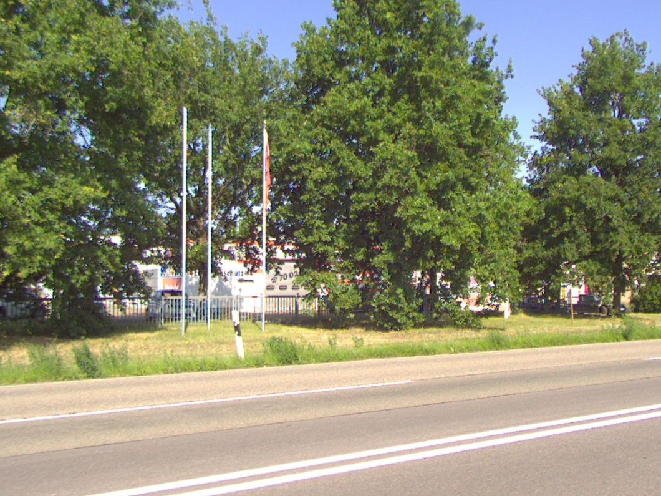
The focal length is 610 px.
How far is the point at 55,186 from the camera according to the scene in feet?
48.2

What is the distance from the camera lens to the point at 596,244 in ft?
96.4

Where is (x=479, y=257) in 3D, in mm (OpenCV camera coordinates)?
(5580, 349, 23134)

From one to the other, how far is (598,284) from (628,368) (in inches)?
827

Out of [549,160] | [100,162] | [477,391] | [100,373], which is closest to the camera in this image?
[477,391]

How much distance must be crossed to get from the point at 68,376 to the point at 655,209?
2702 cm

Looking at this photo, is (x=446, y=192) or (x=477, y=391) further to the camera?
(x=446, y=192)

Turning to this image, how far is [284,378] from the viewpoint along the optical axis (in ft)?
29.7

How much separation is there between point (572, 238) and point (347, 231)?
44.0 feet

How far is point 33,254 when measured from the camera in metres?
14.0

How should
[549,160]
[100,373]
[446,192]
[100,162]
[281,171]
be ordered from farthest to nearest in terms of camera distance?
[549,160]
[281,171]
[446,192]
[100,162]
[100,373]

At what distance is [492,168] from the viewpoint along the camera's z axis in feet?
96.7

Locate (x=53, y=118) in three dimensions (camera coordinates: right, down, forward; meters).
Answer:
(-6.95, -3.12, 15.32)

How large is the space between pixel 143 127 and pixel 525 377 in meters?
15.5

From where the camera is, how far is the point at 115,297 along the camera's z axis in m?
19.7

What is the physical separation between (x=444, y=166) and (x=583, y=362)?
11458 millimetres

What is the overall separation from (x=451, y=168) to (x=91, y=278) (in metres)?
12.8

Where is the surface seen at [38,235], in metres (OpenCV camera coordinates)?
(-6.79, -0.28, 14.12)

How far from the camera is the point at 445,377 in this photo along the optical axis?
30.2ft

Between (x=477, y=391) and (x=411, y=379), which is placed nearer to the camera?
(x=477, y=391)

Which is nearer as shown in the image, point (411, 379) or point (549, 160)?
point (411, 379)

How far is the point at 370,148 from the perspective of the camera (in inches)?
966

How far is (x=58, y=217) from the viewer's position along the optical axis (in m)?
15.0
